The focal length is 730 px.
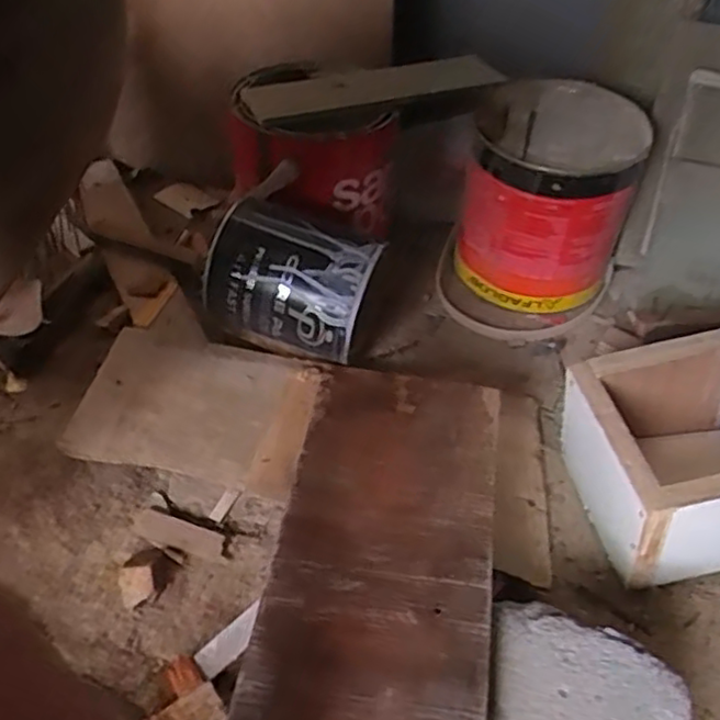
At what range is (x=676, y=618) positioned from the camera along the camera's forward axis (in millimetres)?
476

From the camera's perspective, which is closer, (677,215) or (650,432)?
(650,432)

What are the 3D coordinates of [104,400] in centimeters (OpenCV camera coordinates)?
(-19.0, 3.0, 54.1)

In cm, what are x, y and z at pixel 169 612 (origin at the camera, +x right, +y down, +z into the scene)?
(-12.1, 16.1, 46.2)

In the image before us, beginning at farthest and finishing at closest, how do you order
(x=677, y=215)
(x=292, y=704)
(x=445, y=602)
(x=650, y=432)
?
(x=677, y=215), (x=650, y=432), (x=445, y=602), (x=292, y=704)

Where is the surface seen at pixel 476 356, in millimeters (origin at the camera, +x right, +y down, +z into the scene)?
(107, -4, 664)

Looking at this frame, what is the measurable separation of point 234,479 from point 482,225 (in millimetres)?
320

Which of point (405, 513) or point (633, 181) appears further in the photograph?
point (633, 181)

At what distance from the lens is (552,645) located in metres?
0.387

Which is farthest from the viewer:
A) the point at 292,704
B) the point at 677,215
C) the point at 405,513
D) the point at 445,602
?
the point at 677,215

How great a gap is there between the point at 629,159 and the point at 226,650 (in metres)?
0.483

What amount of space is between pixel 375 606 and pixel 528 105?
1.558 feet

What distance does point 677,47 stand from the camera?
2.285 feet

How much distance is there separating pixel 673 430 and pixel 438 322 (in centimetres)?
22.7

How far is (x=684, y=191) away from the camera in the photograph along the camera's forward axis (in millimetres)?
682

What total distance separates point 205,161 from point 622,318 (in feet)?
1.510

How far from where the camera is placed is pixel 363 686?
35.0cm

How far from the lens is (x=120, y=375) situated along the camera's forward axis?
0.563 meters

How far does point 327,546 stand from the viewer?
1.335 feet

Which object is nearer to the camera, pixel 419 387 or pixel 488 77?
pixel 419 387

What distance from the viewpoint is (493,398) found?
492mm

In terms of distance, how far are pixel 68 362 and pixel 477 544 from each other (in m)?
0.374

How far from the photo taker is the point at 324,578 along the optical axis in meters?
0.391
